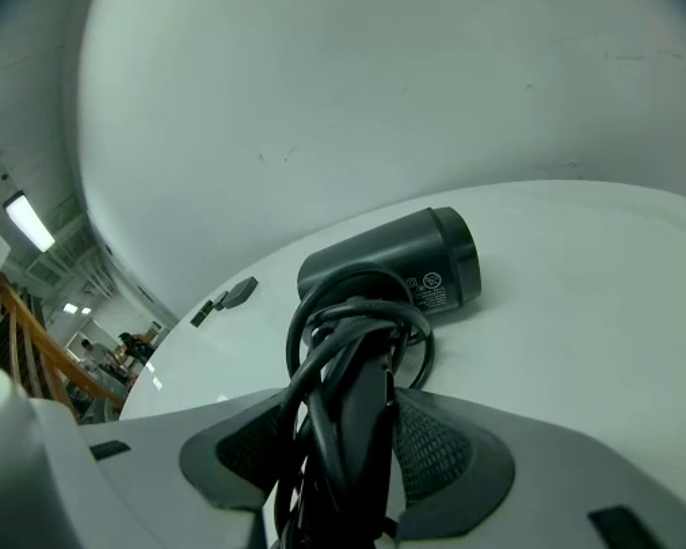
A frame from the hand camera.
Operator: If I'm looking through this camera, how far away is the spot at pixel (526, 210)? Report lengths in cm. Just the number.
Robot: 18.6
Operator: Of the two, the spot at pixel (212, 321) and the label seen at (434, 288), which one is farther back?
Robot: spot at pixel (212, 321)
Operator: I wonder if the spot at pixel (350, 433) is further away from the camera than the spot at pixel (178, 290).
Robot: Nope
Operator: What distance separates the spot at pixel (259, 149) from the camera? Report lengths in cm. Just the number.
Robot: 41.0
